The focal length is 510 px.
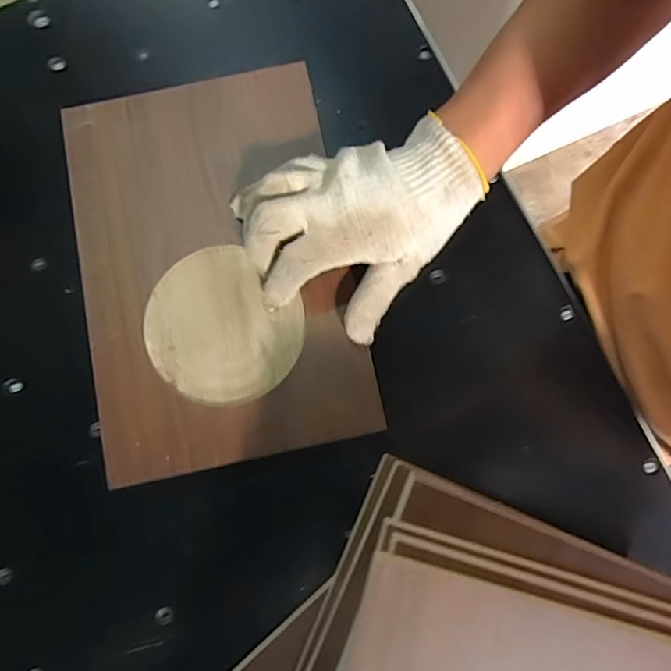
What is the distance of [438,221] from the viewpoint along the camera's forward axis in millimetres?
349

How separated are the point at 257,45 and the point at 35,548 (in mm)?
437

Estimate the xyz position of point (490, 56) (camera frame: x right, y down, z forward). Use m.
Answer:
(0.107, -0.193, 0.347)

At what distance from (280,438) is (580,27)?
0.345 m

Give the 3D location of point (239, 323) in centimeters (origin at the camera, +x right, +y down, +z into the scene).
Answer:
(-7.2, -0.9, 37.7)

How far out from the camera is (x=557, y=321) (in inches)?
15.34

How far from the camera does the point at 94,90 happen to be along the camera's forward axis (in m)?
0.445

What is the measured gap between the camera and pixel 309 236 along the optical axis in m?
0.333

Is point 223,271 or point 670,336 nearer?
point 670,336

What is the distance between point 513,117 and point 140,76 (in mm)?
322

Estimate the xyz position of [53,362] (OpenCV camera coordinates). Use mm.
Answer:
(-218, 21, 394)

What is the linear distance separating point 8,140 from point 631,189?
49.4 cm

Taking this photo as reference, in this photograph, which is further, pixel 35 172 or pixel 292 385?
pixel 35 172

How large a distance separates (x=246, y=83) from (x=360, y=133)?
102 millimetres

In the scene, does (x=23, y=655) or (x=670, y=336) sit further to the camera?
(x=23, y=655)

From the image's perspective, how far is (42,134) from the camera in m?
0.439

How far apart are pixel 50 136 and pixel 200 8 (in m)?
0.173

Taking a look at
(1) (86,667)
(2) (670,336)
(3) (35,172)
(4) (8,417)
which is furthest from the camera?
(3) (35,172)

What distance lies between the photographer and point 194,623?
36.0 cm

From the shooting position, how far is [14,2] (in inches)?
18.82

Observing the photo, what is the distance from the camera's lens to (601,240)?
36.1 centimetres

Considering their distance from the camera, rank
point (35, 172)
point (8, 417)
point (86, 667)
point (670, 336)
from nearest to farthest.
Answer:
1. point (670, 336)
2. point (86, 667)
3. point (8, 417)
4. point (35, 172)

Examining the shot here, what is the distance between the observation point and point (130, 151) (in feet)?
1.325
